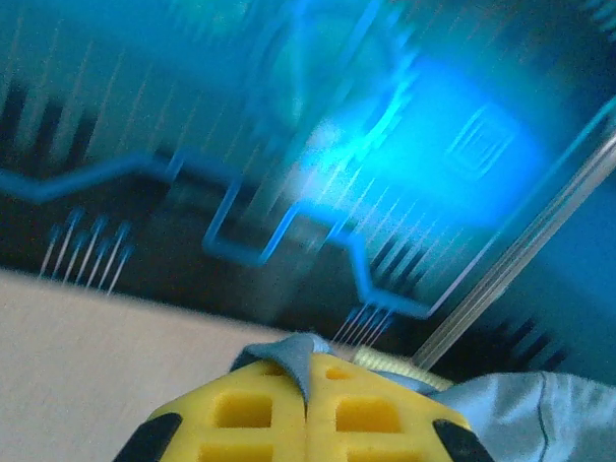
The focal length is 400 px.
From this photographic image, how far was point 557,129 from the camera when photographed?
78.1 cm

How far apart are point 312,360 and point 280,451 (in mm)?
29

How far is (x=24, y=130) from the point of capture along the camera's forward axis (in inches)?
20.82

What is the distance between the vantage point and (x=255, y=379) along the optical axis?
2.98 inches

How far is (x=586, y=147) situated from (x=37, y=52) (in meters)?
0.983

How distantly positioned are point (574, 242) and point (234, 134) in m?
0.728

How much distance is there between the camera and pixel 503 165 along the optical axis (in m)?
0.793

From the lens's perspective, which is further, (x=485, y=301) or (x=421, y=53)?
(x=485, y=301)

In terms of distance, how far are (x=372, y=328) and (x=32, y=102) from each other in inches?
31.35

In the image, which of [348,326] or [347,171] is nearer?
[347,171]

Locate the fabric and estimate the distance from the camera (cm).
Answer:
(299, 357), 8.3 cm

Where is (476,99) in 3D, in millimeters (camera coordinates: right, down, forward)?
(296, -232, 696)

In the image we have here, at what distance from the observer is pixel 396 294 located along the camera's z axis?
2.998 feet

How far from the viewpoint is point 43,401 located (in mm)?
484

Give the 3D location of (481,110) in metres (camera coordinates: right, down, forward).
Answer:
(0.311, -0.217, 0.711)

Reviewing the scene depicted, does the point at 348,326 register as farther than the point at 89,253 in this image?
Yes

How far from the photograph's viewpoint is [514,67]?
684 mm

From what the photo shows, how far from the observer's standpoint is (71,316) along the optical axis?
1.992ft
